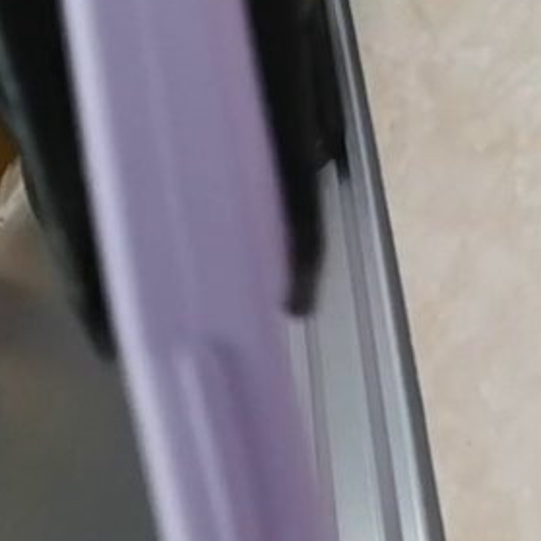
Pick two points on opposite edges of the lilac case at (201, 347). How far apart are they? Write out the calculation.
Physical size ≈ 1.2 cm
Endpoints: (123, 362), (284, 332)
Size in pixels = √((284 - 123)² + (362 - 332)²) = 164 px
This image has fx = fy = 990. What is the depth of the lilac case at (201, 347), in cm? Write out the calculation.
Depth = focal length × physical size / size in pixels = 990 × 1.2 / 164 = 7.2 cm
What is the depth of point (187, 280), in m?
0.069
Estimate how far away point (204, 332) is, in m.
0.069
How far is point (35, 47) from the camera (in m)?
0.086
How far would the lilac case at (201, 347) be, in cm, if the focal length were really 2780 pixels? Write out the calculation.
Depth = focal length × physical size / size in pixels = 2780 × 1.2 / 164 = 20.3 cm
